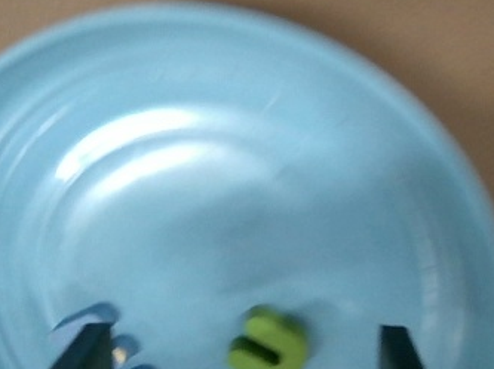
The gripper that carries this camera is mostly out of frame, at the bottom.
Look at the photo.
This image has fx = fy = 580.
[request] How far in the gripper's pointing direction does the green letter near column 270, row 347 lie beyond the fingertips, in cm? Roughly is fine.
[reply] approx. 3 centimeters
